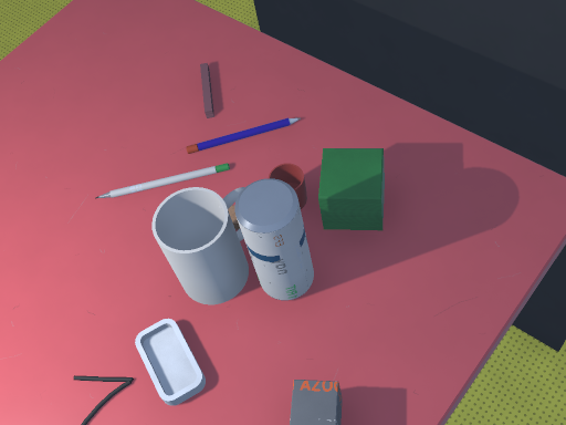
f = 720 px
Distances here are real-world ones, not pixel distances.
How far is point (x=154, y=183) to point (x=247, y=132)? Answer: 11.6 centimeters
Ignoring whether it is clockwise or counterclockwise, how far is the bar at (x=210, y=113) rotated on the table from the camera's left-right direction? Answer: 82 deg
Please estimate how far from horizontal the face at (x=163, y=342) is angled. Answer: 0 deg
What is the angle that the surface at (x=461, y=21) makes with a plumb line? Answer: 0 deg
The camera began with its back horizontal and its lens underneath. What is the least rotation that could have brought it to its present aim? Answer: 33 deg
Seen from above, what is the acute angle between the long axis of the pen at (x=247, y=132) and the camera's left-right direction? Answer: 14 deg
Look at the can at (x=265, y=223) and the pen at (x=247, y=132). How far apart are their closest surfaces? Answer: 15.4 centimeters
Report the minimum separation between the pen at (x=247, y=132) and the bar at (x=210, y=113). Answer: 3.6 centimeters
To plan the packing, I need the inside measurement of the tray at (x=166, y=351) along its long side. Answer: 6.7 centimeters
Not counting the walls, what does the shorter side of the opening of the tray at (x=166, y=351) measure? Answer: 3.2 centimeters
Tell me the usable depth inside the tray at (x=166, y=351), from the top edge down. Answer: 0.9 centimeters
